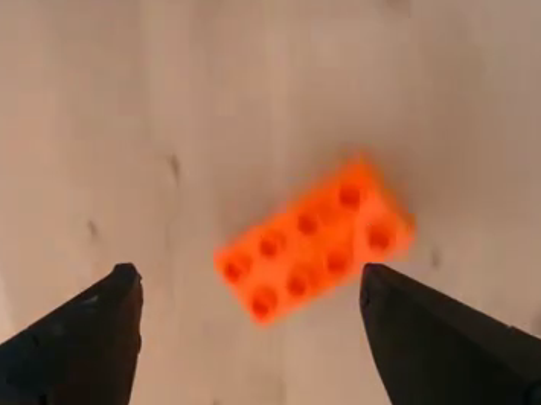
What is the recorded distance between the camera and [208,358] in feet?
0.70

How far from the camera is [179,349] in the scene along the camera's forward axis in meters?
0.22

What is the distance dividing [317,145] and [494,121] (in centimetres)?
5.4

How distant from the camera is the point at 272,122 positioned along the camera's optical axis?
6.92 inches

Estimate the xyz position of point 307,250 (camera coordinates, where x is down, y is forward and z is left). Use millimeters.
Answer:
(16, 164, -11)

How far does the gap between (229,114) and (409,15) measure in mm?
67

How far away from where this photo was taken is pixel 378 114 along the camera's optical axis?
0.17m

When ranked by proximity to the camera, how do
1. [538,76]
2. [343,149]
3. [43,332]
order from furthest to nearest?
[343,149]
[538,76]
[43,332]

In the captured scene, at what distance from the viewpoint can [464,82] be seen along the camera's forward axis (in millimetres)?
156

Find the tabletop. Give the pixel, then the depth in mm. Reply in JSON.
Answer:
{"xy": [31, 102], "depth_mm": 201}

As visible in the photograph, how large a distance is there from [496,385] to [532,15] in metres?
0.12

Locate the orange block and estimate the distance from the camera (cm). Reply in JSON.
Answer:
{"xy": [314, 238], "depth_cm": 16.3}

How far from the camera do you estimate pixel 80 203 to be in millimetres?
209

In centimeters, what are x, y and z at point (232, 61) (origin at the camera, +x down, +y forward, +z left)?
(-5.0, 17.3, 1.4)

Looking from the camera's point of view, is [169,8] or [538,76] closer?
[538,76]

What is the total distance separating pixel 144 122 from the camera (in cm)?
18.9

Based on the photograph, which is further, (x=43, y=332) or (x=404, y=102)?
(x=404, y=102)

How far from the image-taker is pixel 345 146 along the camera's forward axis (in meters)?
0.17
